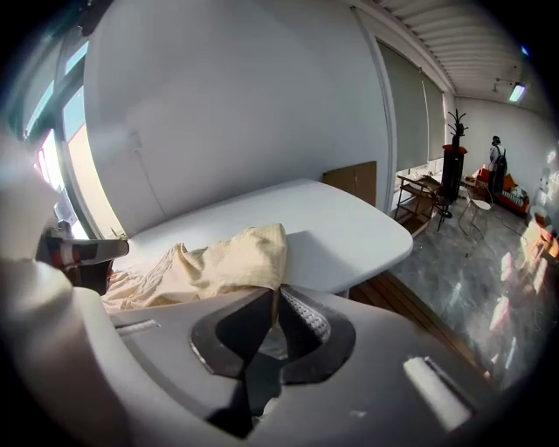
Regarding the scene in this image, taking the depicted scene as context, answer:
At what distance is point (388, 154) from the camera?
975 millimetres

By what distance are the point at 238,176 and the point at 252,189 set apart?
11.7cm

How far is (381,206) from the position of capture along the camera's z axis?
1.22 meters

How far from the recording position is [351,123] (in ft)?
2.52

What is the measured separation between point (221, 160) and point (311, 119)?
60.2cm

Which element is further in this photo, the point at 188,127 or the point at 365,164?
the point at 365,164

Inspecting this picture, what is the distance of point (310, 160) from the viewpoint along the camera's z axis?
2.635 ft

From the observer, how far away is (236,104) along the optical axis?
0.55 m

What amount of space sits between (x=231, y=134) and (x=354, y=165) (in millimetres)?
895

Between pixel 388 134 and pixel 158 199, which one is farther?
pixel 388 134

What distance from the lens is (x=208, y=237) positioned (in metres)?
0.36

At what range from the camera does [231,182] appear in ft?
2.38

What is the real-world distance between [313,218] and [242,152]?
0.60 m

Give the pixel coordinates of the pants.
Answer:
[218,261]

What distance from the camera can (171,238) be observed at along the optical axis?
1.372 feet

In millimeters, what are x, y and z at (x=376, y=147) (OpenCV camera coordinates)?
(842, -647, 907)

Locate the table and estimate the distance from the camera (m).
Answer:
(341, 231), 0.245 m

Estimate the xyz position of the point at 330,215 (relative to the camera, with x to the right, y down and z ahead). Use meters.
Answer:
(0.123, -0.015, 0.305)

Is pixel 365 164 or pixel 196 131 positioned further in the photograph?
pixel 365 164
